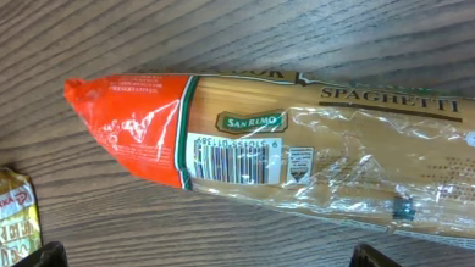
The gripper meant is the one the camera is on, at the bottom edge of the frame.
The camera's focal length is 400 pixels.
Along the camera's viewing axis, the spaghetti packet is 6.8 in out.
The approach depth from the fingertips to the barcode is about 3.4 in.
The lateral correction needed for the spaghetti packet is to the right.
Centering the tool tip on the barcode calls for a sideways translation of 0.5 in right.
